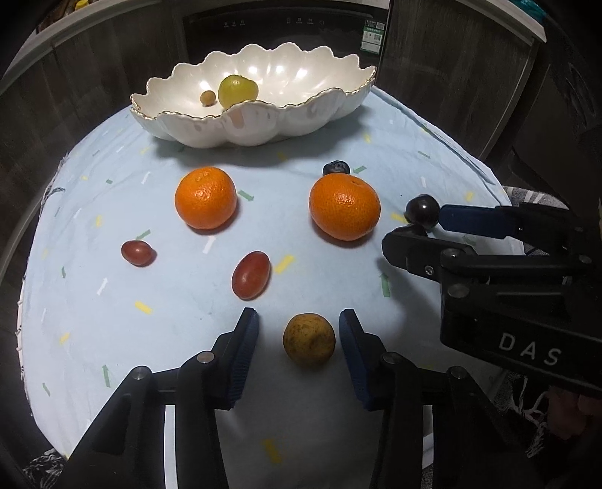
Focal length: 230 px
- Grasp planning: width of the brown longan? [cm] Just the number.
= 2.5
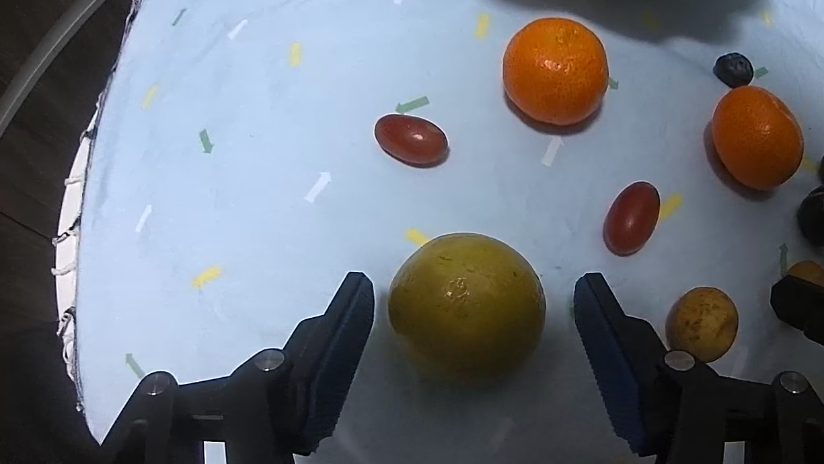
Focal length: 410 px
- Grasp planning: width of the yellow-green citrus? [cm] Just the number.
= 4.1
